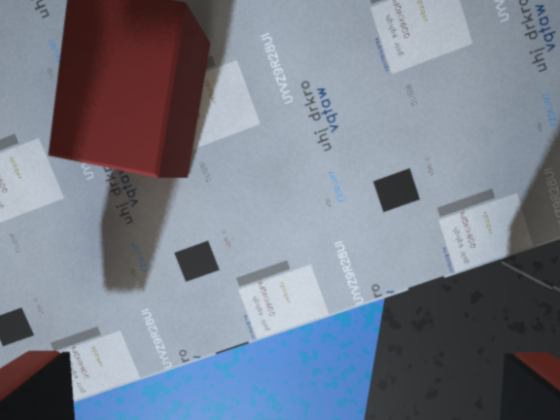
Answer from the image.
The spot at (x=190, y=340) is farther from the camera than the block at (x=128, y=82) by 1.1 inches.
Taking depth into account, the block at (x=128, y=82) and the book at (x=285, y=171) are 1.7 inches apart.
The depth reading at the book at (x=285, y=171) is 3.8 inches.
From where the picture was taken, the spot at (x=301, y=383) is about 4.5 inches away.
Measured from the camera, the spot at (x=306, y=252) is 3.9 inches away.
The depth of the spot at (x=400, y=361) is 4.5 inches.
